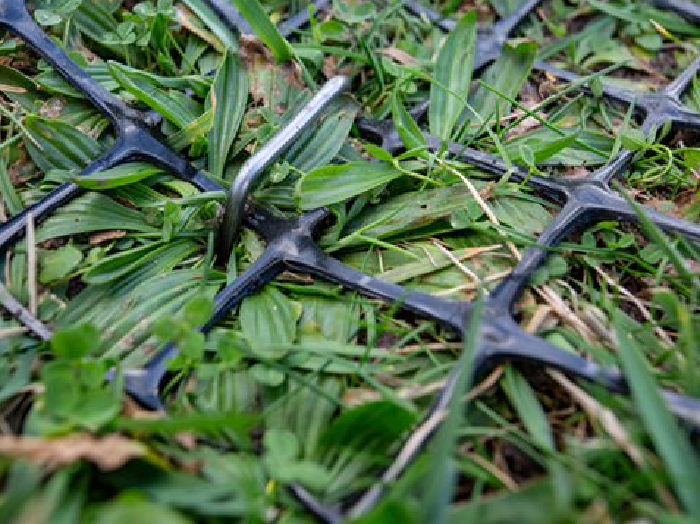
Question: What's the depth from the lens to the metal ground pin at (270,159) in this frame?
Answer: 7.0 in

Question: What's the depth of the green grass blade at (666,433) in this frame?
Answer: 5.1 in

